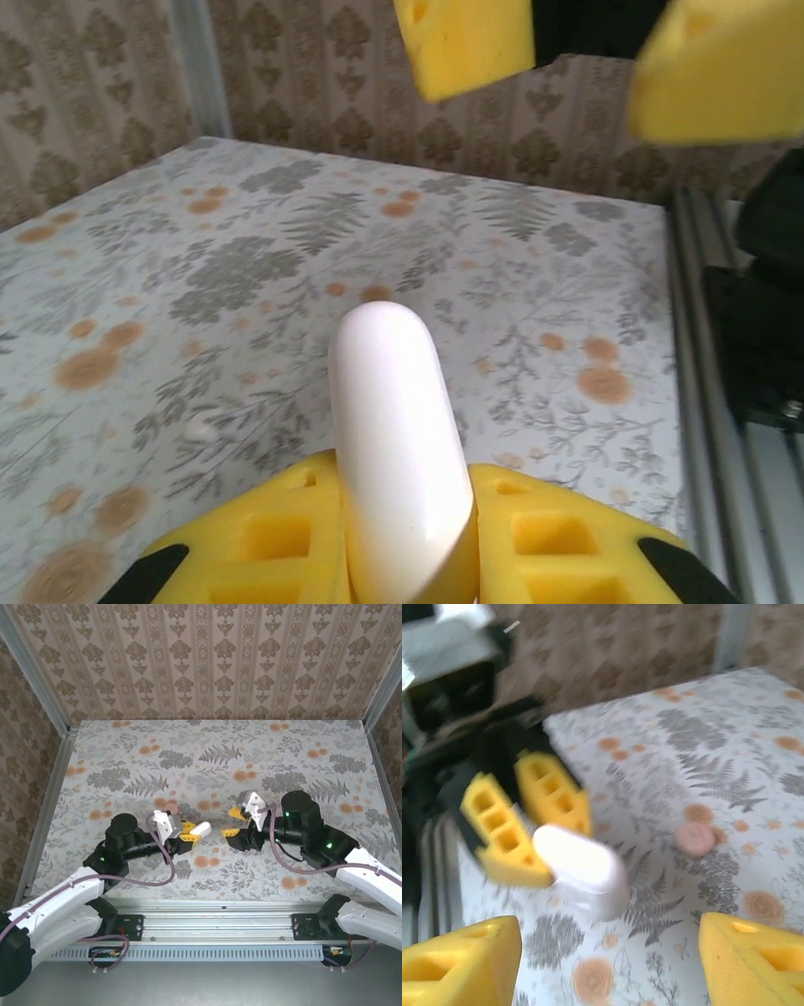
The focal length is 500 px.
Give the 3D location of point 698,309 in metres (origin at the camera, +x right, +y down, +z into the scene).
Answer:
(0.269, 0.007, 0.448)

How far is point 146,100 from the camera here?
0.732m

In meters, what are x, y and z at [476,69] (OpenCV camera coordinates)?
(0.021, -0.066, 0.141)

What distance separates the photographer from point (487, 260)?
51.8cm

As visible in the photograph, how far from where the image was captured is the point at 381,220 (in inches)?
23.08

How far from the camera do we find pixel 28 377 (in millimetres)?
380

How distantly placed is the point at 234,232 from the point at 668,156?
1.807 feet

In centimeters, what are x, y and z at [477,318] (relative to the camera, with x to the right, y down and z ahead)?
(6.6, 1.5, 43.9)

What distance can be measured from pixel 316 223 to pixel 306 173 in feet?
0.486

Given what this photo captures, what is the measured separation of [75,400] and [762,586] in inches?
17.69

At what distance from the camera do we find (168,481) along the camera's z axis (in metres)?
0.309

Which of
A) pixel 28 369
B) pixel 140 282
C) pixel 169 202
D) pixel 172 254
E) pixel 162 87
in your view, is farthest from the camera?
pixel 162 87

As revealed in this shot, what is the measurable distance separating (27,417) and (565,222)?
541 mm

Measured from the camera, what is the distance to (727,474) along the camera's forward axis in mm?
317

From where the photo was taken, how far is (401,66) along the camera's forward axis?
0.694 meters

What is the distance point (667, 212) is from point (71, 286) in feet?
2.196

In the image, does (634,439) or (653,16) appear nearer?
(653,16)

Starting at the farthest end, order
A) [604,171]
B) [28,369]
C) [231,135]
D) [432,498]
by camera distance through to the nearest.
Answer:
1. [231,135]
2. [604,171]
3. [28,369]
4. [432,498]

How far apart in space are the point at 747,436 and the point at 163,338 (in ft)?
1.479

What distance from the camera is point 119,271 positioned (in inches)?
19.64

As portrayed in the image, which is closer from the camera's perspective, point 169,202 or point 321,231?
point 321,231

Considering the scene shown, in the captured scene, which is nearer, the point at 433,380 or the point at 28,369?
the point at 433,380

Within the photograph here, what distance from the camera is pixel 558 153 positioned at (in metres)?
0.685
